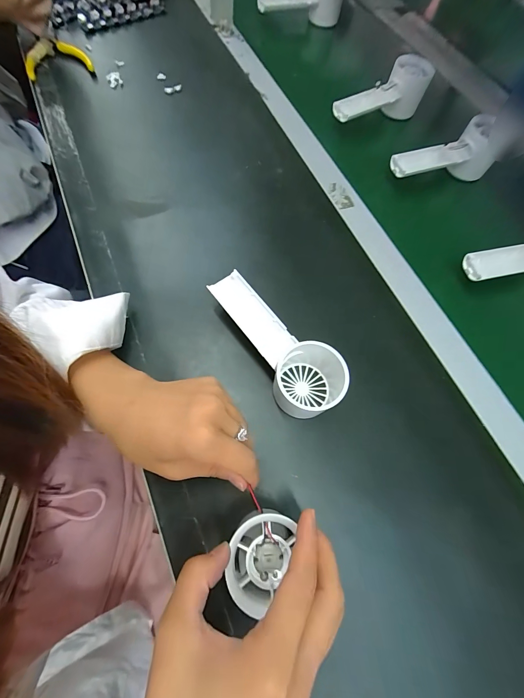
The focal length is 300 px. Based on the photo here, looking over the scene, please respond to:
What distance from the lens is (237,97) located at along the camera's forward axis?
43.5cm

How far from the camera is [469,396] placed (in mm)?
291

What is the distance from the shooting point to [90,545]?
0.310 metres

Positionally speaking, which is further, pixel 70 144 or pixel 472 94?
pixel 472 94

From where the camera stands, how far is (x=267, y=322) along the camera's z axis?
10.82 inches

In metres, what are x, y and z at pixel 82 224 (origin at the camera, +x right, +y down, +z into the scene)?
(-0.200, -0.139, 0.331)

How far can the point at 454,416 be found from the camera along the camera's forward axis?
0.930 feet

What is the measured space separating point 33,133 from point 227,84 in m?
0.487

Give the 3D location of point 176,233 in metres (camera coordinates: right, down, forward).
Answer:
(-0.100, -0.135, 0.349)

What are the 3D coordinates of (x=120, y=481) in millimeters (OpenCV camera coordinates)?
(-170, 160, 358)

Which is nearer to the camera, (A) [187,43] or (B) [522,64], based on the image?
(A) [187,43]

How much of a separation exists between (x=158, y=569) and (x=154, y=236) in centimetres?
41.6

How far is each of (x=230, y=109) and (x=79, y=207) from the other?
0.258 m

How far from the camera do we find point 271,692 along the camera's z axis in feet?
0.429

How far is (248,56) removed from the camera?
0.479 metres

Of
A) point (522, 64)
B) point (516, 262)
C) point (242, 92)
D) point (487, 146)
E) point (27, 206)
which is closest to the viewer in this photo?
point (516, 262)

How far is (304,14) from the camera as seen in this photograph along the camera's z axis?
51.2cm

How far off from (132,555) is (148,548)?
30 mm

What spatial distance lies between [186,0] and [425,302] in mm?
651

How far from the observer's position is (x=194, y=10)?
0.500m

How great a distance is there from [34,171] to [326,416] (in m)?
0.645

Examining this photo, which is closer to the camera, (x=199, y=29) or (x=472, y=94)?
(x=199, y=29)

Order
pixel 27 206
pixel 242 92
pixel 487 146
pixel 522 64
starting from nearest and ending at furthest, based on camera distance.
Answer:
pixel 487 146
pixel 242 92
pixel 27 206
pixel 522 64
